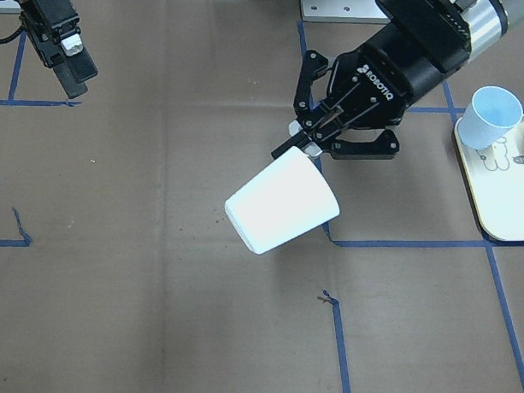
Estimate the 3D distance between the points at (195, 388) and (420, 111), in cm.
57.1
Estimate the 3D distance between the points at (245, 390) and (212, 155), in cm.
34.5
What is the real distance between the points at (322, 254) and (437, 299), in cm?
16.8
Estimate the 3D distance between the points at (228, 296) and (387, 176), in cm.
31.8
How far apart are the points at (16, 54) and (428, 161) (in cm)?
70.1
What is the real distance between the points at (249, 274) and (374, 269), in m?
0.18
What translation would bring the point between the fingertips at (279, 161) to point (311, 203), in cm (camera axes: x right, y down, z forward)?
2.5, 3.7, -2.9
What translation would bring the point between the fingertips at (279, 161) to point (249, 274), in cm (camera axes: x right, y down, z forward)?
-0.9, 16.3, 28.1
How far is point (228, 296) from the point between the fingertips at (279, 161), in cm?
32.9
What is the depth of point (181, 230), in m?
0.86
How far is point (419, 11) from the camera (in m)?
0.47
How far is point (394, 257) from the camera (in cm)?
86.2
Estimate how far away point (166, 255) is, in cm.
84.4
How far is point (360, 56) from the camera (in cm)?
54.8
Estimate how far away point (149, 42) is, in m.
1.03
